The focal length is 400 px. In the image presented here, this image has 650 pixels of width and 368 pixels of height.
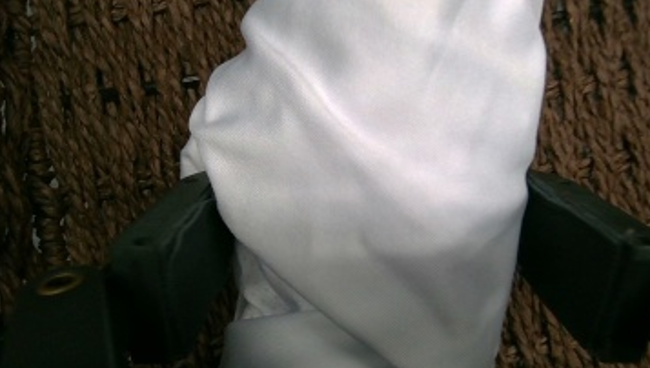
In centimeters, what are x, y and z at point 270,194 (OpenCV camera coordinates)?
(-1.0, 0.2, 7.7)

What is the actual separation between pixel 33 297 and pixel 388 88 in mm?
68

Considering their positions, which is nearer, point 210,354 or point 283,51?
point 283,51

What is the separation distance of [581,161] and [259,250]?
110mm

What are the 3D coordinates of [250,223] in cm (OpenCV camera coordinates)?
(-1.4, 0.8, 7.8)

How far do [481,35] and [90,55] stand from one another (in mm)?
111

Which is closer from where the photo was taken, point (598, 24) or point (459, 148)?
point (459, 148)

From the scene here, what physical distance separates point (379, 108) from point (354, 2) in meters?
0.020

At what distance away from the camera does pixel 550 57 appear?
4.93 inches

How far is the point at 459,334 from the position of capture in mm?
76

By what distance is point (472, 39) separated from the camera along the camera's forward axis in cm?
7.4

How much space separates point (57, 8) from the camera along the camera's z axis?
12.2cm

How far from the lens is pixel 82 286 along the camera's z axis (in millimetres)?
65

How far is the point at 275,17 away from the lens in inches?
3.10

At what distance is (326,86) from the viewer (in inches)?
2.91

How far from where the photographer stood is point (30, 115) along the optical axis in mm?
120

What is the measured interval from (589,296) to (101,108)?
13.3cm

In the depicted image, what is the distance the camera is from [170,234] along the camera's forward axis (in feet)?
0.227

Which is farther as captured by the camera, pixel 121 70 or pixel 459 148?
pixel 121 70

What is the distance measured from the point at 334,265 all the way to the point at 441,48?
0.150 feet

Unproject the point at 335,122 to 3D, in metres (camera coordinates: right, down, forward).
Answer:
(0.002, -0.011, 0.073)
